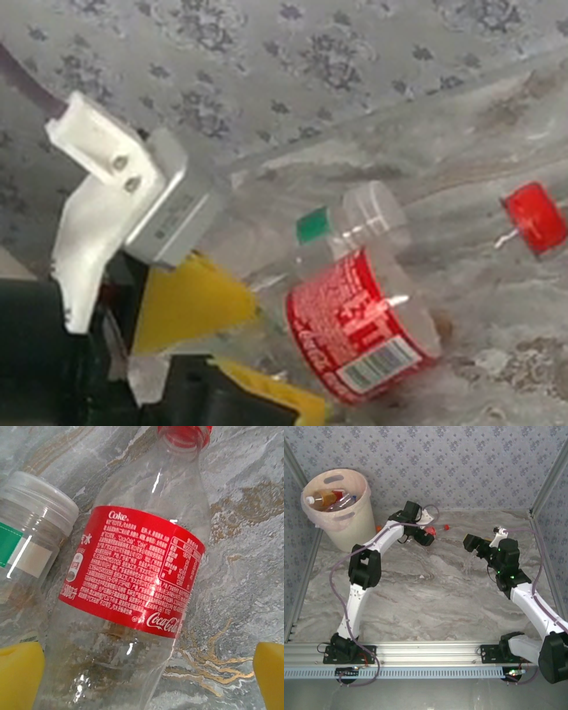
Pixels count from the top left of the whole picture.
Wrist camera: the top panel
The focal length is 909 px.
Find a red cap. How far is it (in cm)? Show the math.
Pixel: (536, 220)
Edges: (515, 189), (555, 246)
Span in the image = sqrt((555 - 515)^2 + (246 - 189)^2) = 70 px
Actual span: about 3.0 cm
Distance from the camera = focal length * actual span / span in the image = 909 * 3.0 / 70 = 39.0 cm
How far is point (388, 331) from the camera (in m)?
0.391
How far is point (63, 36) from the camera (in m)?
0.620
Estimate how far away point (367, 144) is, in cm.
57.4
